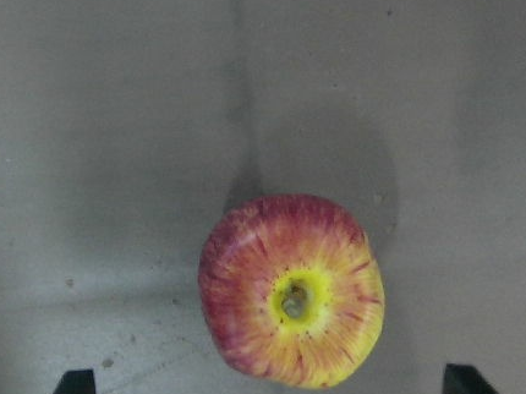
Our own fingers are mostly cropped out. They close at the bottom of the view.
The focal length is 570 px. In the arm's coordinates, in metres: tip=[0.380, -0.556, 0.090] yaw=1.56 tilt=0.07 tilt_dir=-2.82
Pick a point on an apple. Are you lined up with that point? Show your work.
Apple: at (290, 280)
Spot straight below the gripper: (263, 353)
Gap right in the picture ~ 0.010 m
Gap up in the picture ~ 0.022 m
Picture right, in the arm's axes = (cos(yaw), sin(yaw)) = (cos(1.56), sin(1.56)) = (0.011, 1.000)
Picture up, in the arm's axes = (-sin(yaw), cos(yaw)) = (-1.000, 0.011)
Move = gap right * picture right + gap up * picture up = 0.010 * (0.011, 1.000) + 0.022 * (-1.000, 0.011) = (-0.022, 0.010) m
New position = tip + move = (0.380, -0.556) + (-0.022, 0.010) = (0.358, -0.546) m
Distance to move = sqrt((-0.022)**2 + 0.010**2) = 0.024 m
Lined up (within 0.02 m)? 0.024 >= 0.02, so no
